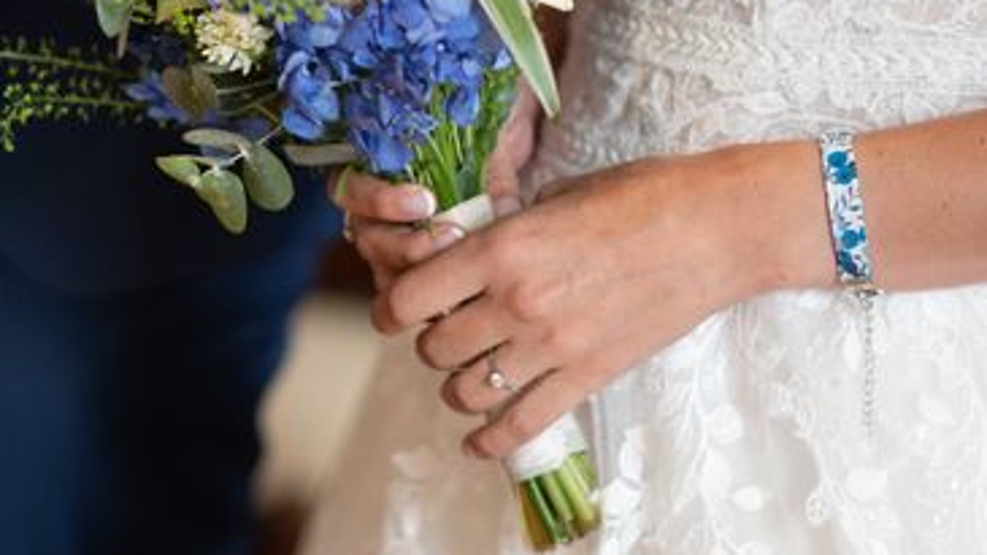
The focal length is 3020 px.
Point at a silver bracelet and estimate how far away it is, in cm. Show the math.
Position in the image: (853, 255)
Edges: (836, 128), (872, 434)
Apparent size = √((872 − 836)² + (434 − 128)²) = 308 px
True size ≈ 10.7 cm
Distance = focal length × true size / apparent size = 3020 × 10.7 / 308 = 104.9 cm
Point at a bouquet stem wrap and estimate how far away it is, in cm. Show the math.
Position in the image: (547, 450)
Edges: (469, 198), (571, 540)
Apparent size = √((571 − 469)² + (540 − 198)²) = 357 px
True size ≈ 12.9 cm
Distance = focal length × true size / apparent size = 3020 × 12.9 / 357 = 109.1 cm
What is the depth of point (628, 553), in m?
1.095
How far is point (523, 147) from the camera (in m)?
1.196
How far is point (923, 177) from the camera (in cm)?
104.6
